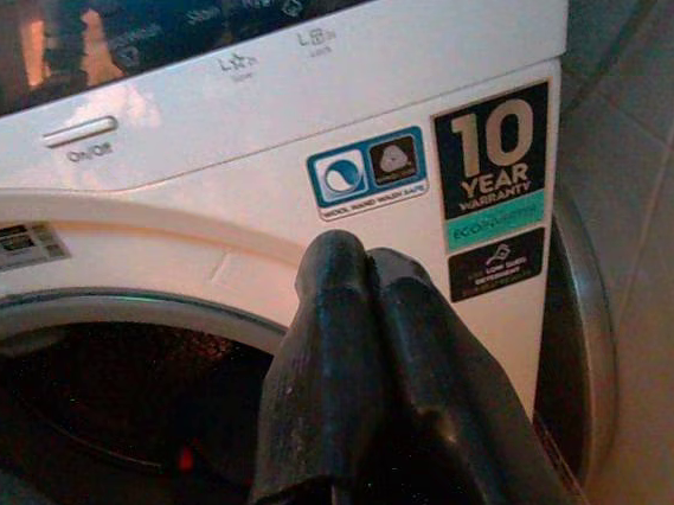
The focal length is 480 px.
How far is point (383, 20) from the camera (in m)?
0.175
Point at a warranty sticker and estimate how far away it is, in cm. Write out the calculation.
Position in the image: (495, 153)
Edge pixels: (440, 173), (546, 160)
Size in the image = √((546 − 440)² + (173 − 160)²) = 107 px
Real size ≈ 4.8 cm
Distance = focal length × real size ÷ size in the image = 480 × 4.8 ÷ 107 = 21.5 cm
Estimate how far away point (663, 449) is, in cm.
36.4
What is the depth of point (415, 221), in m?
0.218
